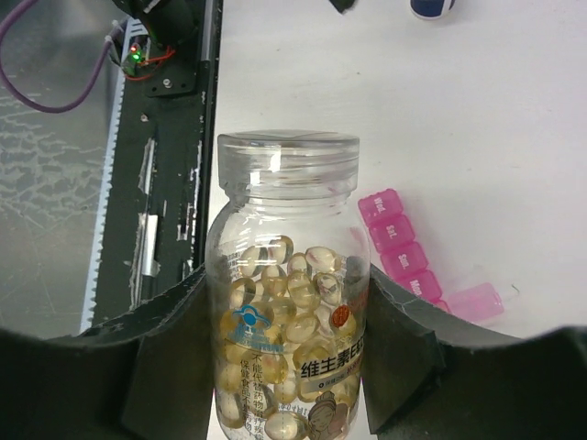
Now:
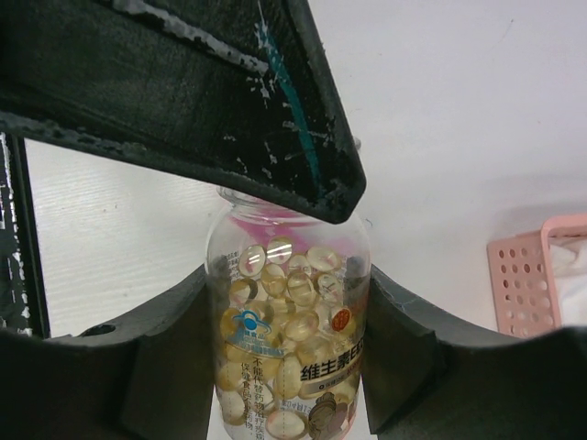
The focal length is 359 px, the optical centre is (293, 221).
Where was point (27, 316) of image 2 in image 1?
hidden
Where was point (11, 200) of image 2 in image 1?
[194, 218]
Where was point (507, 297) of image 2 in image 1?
out of view
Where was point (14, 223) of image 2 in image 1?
[193, 236]
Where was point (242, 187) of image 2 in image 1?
moved
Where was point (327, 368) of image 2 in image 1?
moved
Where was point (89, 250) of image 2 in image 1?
hidden
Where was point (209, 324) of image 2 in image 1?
on the gripper
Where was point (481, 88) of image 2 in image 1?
out of view
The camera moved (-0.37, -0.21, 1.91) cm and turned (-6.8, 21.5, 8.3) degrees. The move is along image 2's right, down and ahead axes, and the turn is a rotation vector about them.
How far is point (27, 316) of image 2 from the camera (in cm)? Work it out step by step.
Same point in image 1: hidden, so can't triangulate
Estimated depth ~ 30.2 cm
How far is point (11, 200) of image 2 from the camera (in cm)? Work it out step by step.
Same point in image 1: (194, 218)
Lens distortion: small
Corrected for the turn = (194, 218) rotated by (6.8, -21.5, -8.3) degrees = (20, 198)
Parallax in x = 20 - 11 = 9 px, too small to triangulate
Estimated depth ~ 31.4 cm
